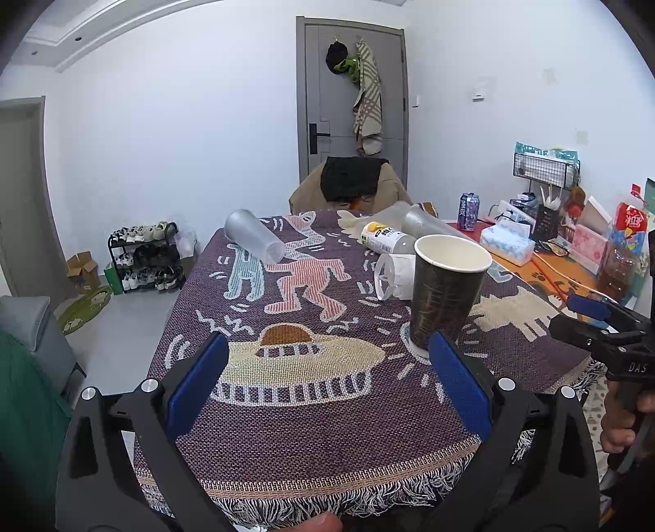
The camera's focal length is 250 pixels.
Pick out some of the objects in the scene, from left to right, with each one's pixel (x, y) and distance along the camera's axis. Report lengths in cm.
frosted plastic cup: [241, 227]; 53.1 cm
patterned tablecloth: [323, 400]; 23.7 cm
white bottle: [380, 238]; 50.8 cm
white plastic cup: [394, 273]; 35.2 cm
frosted plastic cup: [417, 223]; 56.7 cm
dark brown paper cup: [450, 271]; 21.3 cm
purple drink can: [469, 205]; 66.2 cm
tissue pack: [501, 241]; 52.0 cm

